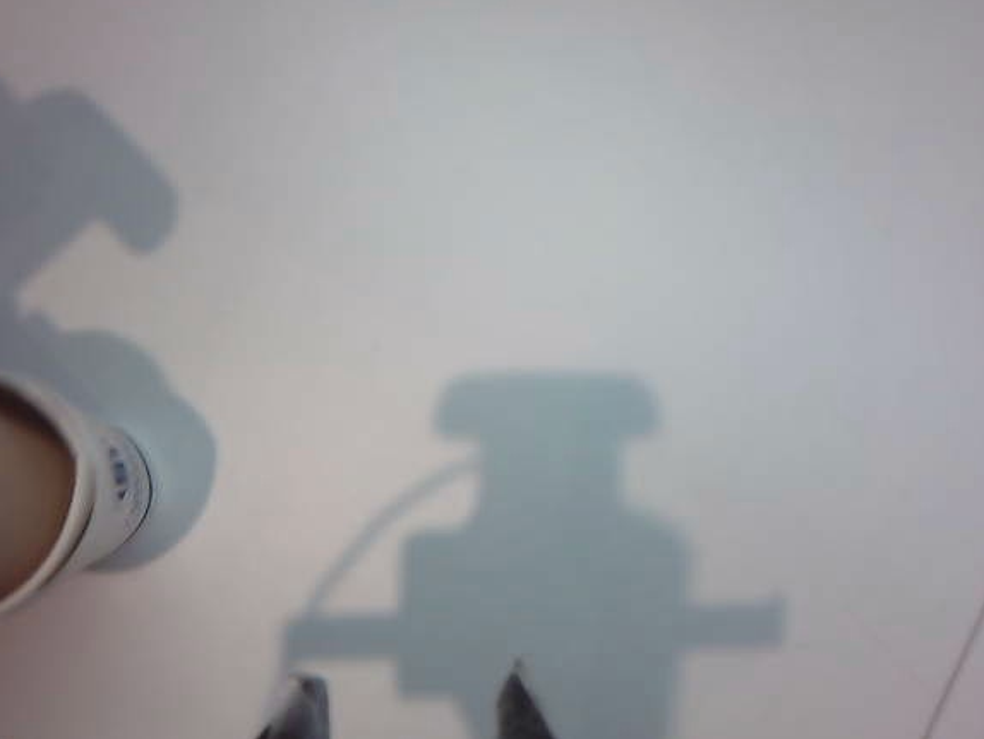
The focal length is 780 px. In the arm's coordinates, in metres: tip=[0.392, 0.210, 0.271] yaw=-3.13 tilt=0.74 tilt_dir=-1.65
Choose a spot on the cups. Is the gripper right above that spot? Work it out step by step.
Cups: at (105, 484)
Where the gripper would land: (424, 568)
Gap right in the picture ≈ -0.100 m
Gap up in the picture ≈ 0.028 m
Picture right, in the arm's axes = (cos(yaw), sin(yaw)) = (cos(-3.13), sin(-3.13)) = (-1.000, -0.012)
Picture up, in the arm's axes = (-sin(yaw), cos(yaw)) = (0.012, -1.000)
Move = gap right × picture right + gap up × picture up = -0.100 × (-1.000, -0.012) + 0.028 × (0.012, -1.000) = (0.100, -0.027) m
Goal = tip + move = (0.392, 0.210) + (0.100, -0.027) = (0.492, 0.183) m
Distance to move = √(0.100² + (-0.027)²) = 0.104 m
Lined up (within 0.02 m)? 0.104 ≥ 0.02, so no
